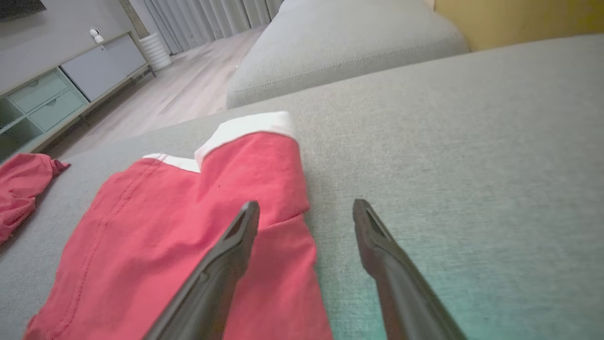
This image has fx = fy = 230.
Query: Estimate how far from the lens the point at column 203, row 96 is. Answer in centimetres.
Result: ~167.4 centimetres
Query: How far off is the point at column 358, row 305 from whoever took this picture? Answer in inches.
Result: ~4.6 inches
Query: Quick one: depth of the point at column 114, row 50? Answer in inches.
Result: ~85.4 inches
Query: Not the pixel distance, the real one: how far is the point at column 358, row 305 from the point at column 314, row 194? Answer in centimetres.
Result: ~8.0 centimetres
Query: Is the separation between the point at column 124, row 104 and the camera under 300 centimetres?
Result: yep
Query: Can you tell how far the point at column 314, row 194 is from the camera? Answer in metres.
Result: ~0.171 metres
